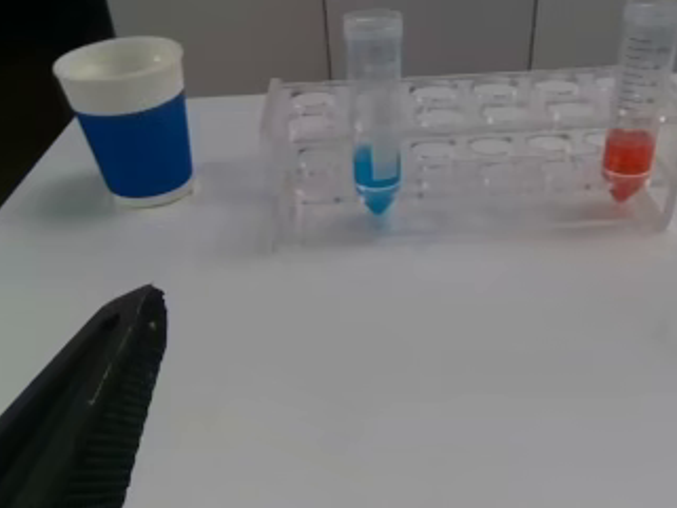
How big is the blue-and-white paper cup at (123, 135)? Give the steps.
Real span ≈ 10.8 cm
Edges: (116, 38), (129, 204)
Span in the image = √((129 - 116)² + (204 - 38)²) = 167 px
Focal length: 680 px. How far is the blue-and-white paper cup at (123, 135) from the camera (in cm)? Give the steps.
Distance from the camera = focal length × real span / span in the image = 680 × 10.8 / 167 = 44.0 cm
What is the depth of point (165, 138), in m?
0.433
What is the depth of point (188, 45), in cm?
119.4
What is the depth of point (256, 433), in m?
0.303
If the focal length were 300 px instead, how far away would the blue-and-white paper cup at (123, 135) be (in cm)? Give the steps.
Distance from the camera = focal length × real span / span in the image = 300 × 10.8 / 167 = 19.4 cm
